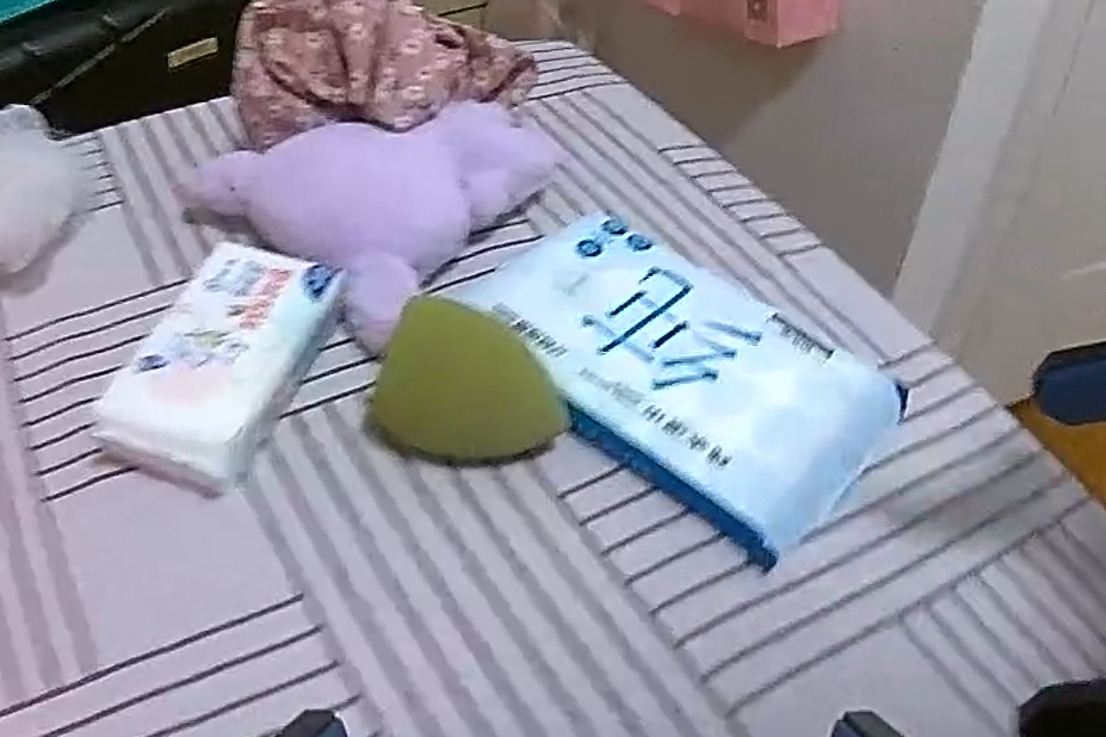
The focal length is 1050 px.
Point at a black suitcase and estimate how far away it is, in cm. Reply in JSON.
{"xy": [79, 44], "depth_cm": 72.4}
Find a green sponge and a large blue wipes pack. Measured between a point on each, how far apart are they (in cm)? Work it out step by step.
Green sponge: pixel (464, 394), depth ≈ 26.0 cm
Large blue wipes pack: pixel (688, 373), depth ≈ 28.5 cm
Gap across the image ≈ 5.9 cm
Depth gap = 28.5 - 26.0 = 2.5 cm
Distance = √(gap across the image² + depth gap²) = √(5.9² + 2.5²) = 6.4 cm
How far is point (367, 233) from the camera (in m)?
0.30
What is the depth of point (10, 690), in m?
0.21
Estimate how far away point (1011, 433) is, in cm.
30.4
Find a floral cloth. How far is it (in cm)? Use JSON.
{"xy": [373, 51], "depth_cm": 31.1}
